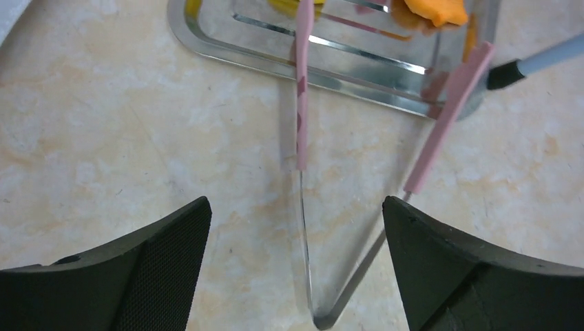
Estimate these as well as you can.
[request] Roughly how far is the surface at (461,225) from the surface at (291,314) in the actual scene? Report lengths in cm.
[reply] Just about 15.1 centimeters.
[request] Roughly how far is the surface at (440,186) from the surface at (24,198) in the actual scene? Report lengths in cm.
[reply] Just about 31.1 centimeters.
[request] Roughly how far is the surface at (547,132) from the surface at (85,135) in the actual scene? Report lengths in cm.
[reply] Just about 37.5 centimeters.
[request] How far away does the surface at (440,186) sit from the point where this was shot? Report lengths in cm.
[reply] Estimated at 24.0 centimeters.
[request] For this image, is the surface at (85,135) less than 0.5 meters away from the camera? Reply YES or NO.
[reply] YES
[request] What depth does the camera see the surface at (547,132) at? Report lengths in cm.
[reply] Depth: 25.5 centimeters.
